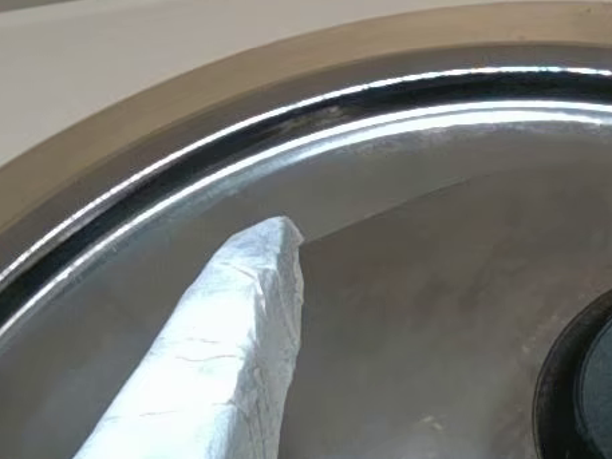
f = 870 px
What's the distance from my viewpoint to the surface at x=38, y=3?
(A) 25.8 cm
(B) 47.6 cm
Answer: A
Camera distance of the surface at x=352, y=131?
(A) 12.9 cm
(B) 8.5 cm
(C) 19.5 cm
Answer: C
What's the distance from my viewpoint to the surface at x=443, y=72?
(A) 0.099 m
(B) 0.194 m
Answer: B
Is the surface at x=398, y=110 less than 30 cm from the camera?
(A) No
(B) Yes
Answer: B
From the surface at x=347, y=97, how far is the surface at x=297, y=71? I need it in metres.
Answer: 0.016 m
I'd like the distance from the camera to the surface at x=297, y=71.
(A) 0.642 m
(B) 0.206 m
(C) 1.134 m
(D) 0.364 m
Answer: B
